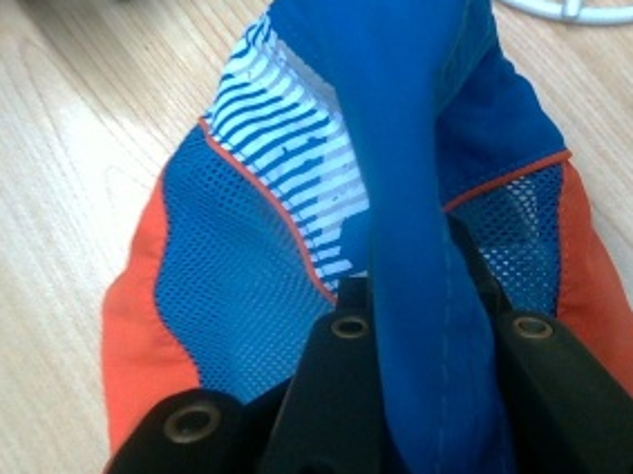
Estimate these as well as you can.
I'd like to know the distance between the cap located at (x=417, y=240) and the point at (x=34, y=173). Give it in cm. 15.8 cm
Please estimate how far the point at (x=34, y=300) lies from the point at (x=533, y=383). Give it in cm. 16.9 cm
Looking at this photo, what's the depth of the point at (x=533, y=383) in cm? 6.0 cm
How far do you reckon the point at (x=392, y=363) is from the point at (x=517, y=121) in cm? 8.6 cm
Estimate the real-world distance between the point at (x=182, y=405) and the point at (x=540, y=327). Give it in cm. 5.3 cm
